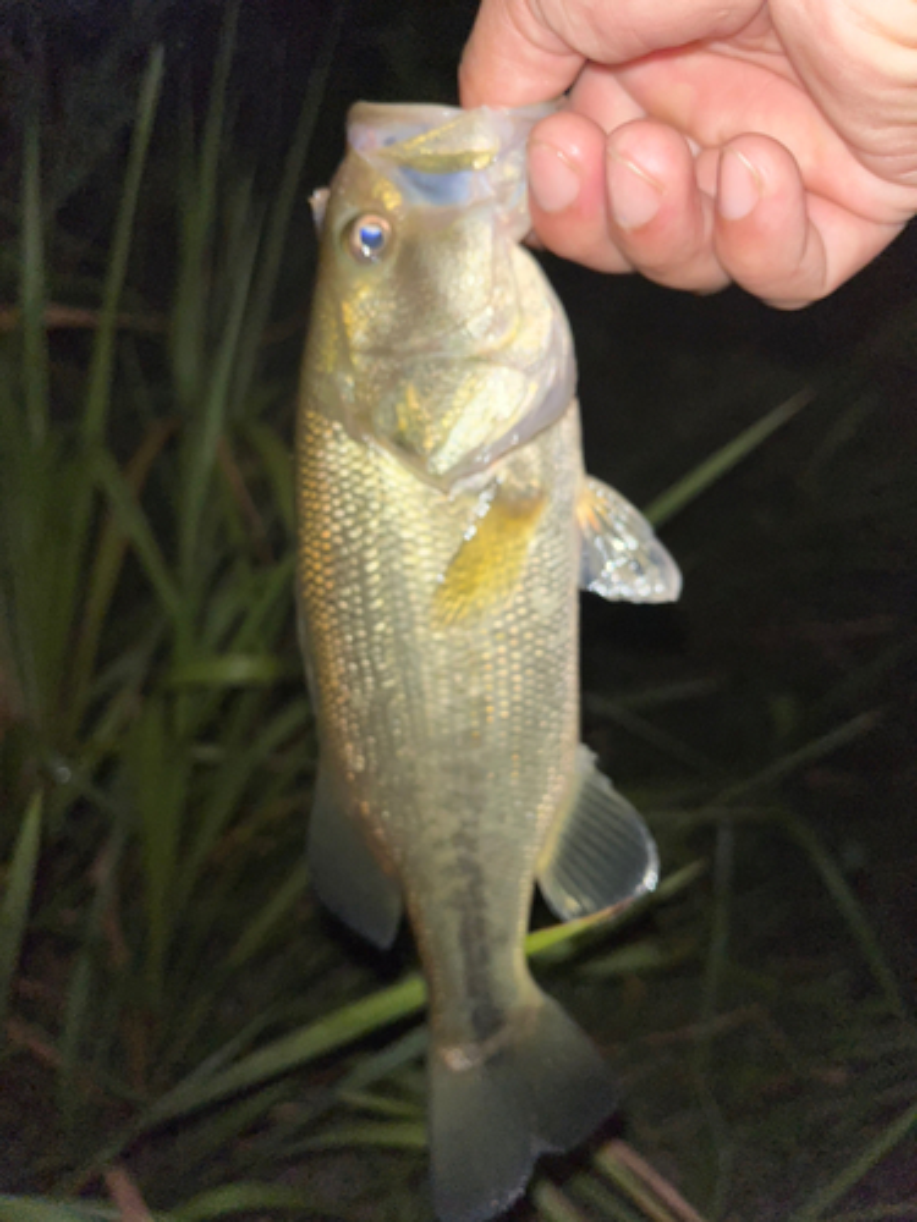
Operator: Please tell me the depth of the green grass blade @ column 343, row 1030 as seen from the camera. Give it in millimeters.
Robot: Approx. 334 mm
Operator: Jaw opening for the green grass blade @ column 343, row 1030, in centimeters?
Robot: Approx. 0.8 cm
